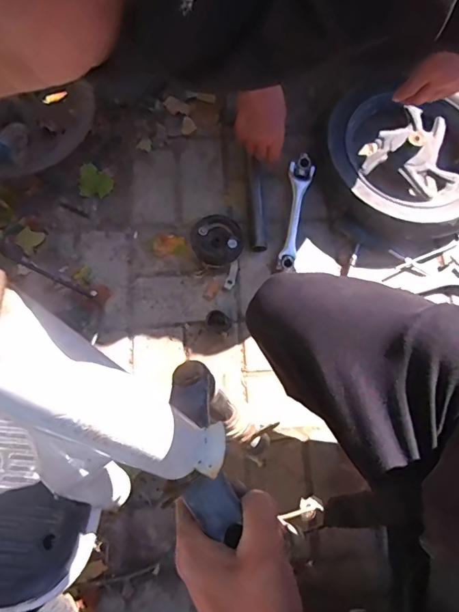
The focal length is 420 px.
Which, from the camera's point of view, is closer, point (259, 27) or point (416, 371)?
point (259, 27)

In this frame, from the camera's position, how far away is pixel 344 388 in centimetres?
45.5

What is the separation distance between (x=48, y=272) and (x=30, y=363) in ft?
2.37

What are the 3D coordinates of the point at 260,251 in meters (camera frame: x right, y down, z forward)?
(0.060, -0.106, 0.810)

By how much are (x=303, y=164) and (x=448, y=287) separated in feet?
1.20

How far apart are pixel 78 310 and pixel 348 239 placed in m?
0.52

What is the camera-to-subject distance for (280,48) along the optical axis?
0.11 m

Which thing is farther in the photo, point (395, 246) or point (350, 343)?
point (395, 246)

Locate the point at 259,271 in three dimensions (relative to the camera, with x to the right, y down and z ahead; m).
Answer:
(0.057, -0.066, 0.809)

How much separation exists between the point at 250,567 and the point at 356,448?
223 mm

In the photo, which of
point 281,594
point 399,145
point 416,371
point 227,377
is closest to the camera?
point 281,594

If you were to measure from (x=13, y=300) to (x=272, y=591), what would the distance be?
0.22 m

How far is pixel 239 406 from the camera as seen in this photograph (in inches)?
29.26

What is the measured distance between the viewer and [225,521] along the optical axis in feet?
0.88

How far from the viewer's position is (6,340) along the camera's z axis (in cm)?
11.8

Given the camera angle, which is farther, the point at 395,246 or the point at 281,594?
the point at 395,246

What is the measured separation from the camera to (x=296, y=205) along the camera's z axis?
84.0cm

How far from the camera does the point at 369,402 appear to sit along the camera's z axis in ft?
1.45

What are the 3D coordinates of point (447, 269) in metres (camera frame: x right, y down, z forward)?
(0.419, -0.070, 0.810)

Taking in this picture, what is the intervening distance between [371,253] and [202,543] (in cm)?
66.7

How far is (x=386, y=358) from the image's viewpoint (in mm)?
450

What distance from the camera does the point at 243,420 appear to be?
0.74m

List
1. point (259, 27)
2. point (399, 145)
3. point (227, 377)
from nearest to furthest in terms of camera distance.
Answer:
point (259, 27)
point (227, 377)
point (399, 145)
